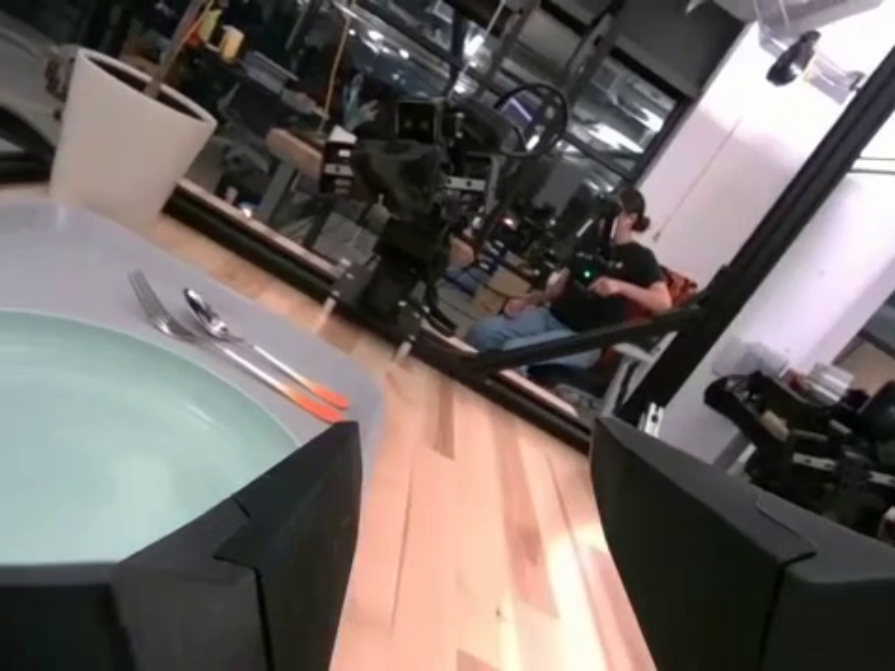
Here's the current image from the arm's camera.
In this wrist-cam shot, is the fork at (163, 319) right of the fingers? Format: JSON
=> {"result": false}
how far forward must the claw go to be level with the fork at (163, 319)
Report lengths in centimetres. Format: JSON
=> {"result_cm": 37.5}
